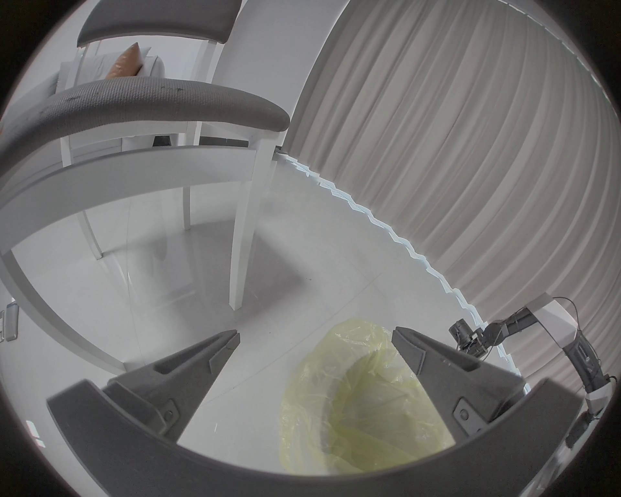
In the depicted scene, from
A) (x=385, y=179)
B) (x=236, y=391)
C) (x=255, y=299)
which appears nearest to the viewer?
(x=236, y=391)

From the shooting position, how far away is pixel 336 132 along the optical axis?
1373 mm

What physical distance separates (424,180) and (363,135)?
61.5 cm

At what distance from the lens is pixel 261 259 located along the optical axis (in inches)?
22.94

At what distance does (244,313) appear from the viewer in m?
0.419

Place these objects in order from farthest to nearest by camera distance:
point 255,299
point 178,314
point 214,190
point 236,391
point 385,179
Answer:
point 385,179 > point 214,190 > point 255,299 > point 178,314 > point 236,391

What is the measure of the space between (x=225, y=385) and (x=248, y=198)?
38.0 cm

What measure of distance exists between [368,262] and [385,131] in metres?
1.109

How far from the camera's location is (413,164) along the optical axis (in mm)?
1014

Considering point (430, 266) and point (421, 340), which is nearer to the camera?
point (421, 340)

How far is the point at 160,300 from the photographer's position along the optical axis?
0.336 m

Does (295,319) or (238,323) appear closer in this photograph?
(238,323)

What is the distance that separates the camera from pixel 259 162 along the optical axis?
192mm

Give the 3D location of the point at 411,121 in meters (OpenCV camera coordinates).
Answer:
(0.745, -0.960, 0.936)

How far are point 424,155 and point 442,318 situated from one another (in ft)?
3.544

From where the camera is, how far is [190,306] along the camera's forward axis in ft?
1.197

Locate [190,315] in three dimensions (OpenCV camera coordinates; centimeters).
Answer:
(-30.5, 16.5, 34.9)

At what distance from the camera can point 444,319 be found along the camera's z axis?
74.4cm

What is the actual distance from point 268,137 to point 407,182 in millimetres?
1257

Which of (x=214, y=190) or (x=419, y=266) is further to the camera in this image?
(x=419, y=266)

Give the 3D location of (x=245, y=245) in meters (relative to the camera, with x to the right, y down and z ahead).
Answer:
(-0.115, -0.009, 0.282)

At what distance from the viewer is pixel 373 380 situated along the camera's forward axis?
23.1 centimetres

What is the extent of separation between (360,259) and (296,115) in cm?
178.6
